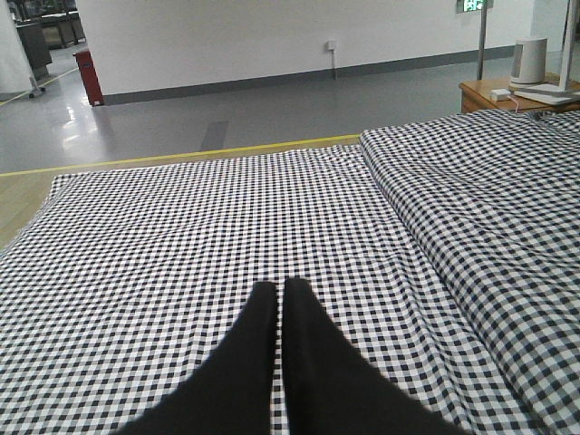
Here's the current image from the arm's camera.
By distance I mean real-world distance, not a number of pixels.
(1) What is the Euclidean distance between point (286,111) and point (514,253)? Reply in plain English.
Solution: Straight-line distance, point (286,111) to point (514,253): 3.06 metres.
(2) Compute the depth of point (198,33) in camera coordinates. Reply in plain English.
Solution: Point (198,33) appears at a camera distance of 4.30 metres.
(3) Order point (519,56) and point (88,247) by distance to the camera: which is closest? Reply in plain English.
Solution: When point (519,56) and point (88,247) are compared by distance to the camera, the closer is point (88,247).
